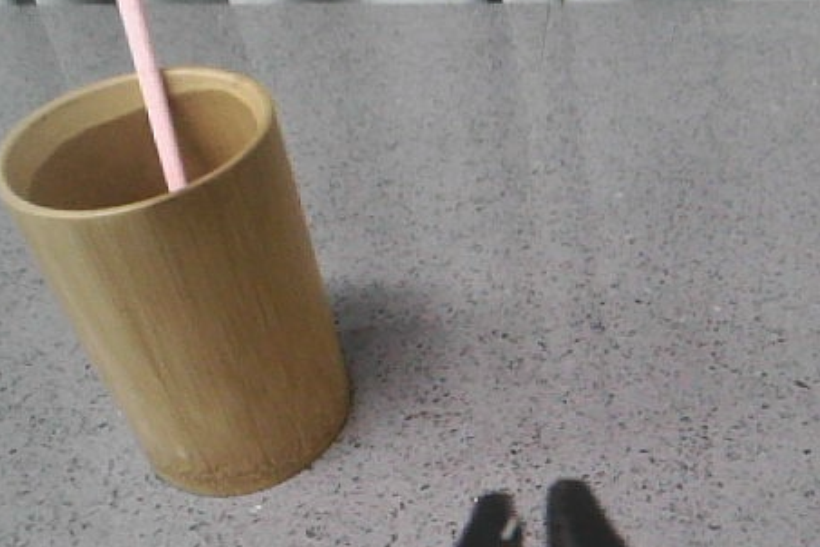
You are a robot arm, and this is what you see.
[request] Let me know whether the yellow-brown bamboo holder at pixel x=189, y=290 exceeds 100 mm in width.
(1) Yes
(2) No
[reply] 2
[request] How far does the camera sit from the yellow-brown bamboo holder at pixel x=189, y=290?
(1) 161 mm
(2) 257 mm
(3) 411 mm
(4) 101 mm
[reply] 2
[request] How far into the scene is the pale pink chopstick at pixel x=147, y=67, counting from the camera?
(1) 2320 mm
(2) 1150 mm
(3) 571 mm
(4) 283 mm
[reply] 4
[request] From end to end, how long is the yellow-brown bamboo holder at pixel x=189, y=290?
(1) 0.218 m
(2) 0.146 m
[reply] 2
